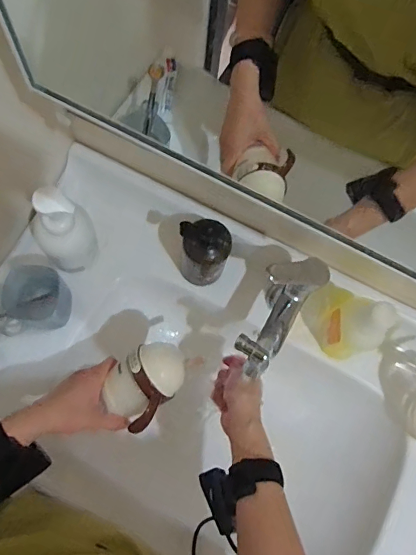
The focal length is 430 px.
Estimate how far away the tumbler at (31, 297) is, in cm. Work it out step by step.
Opposite edges: (0, 297), (71, 297)
True span ≈ 10.4 cm
Span in the image = 71 - 0 = 71 px
Distance from the camera = focal length · true span / span in the image = 430 · 10.4 / 71 = 63.0 cm
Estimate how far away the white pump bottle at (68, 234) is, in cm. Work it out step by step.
Opposite edges: (35, 190), (89, 266)
True span ≈ 12.8 cm
Span in the image = √((89 - 35)² + (266 - 190)²) = 93 px
Distance from the camera = focal length · true span / span in the image = 430 · 12.8 / 93 = 59.2 cm
